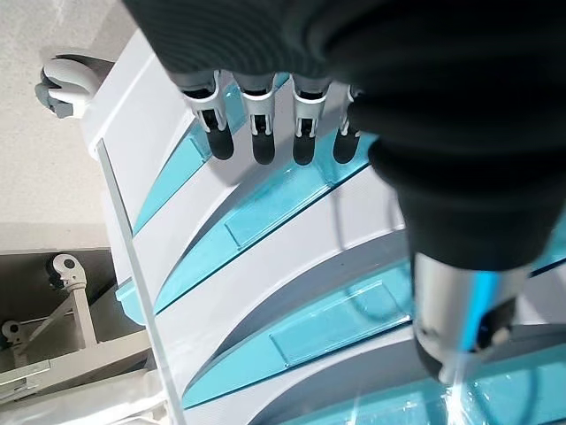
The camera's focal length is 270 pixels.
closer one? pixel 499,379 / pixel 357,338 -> Pixel 499,379
